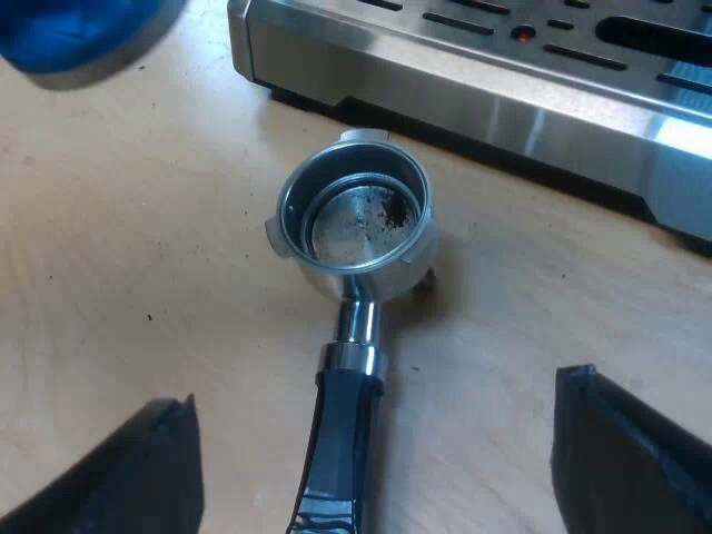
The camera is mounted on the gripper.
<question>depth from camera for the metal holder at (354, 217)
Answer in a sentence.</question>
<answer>Its depth is about 271mm.</answer>
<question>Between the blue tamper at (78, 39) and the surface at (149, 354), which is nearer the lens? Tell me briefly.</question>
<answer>Closer: the blue tamper at (78, 39)</answer>
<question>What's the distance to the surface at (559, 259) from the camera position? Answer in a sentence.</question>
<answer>The camera is 299mm from the surface at (559, 259).</answer>
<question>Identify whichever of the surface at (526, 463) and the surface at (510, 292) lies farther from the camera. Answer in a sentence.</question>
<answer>My answer is the surface at (510, 292).</answer>
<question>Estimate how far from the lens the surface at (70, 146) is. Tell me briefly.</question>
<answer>Around 403mm.</answer>
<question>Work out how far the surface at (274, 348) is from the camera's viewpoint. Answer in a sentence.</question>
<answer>I'd estimate 300mm.</answer>
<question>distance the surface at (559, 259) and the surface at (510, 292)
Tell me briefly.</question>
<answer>Around 27mm, point to point.</answer>
